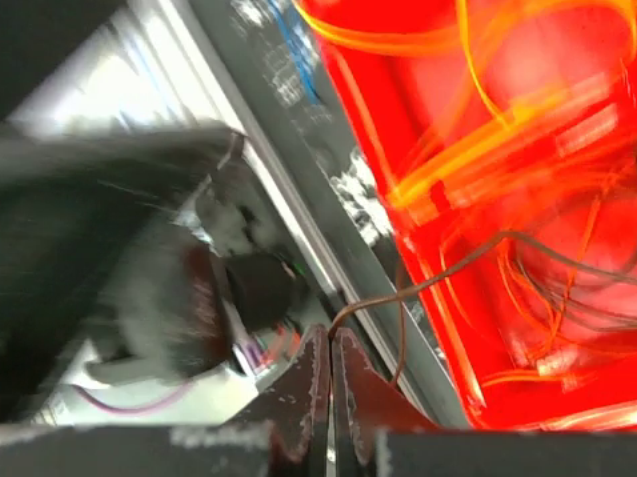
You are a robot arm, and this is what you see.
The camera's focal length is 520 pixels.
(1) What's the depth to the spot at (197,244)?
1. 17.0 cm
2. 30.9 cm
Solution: 2
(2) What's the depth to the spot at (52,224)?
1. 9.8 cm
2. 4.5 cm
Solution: 1
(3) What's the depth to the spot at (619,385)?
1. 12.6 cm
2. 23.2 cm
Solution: 2
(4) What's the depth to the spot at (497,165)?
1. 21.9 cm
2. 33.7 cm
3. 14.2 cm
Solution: 1
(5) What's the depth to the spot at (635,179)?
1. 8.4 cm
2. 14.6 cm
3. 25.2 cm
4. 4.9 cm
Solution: 3
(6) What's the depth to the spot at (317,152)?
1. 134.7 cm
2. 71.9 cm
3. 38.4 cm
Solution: 3
